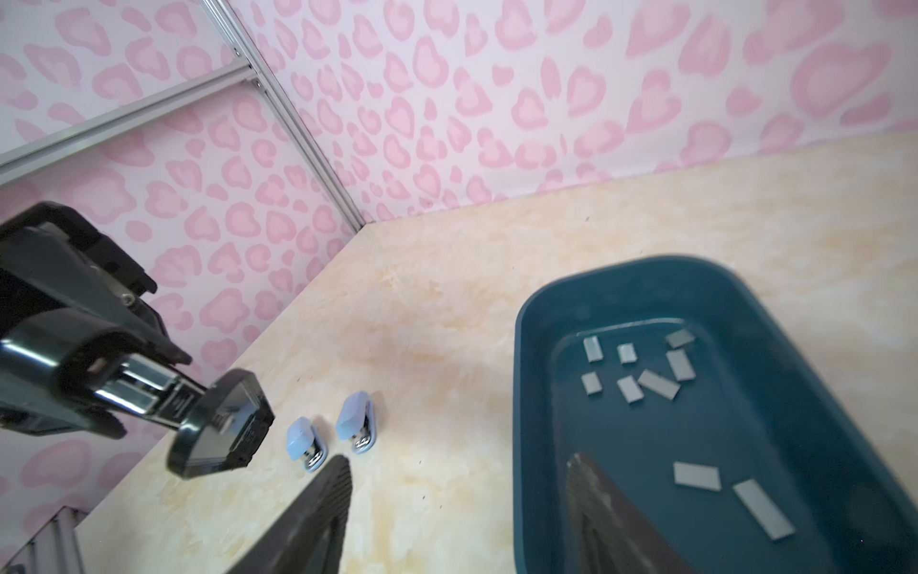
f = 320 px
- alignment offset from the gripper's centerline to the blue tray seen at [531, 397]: 61 millimeters right / 97 millimeters down
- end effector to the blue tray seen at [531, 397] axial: 126 millimeters
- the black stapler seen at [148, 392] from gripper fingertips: 120 millimeters
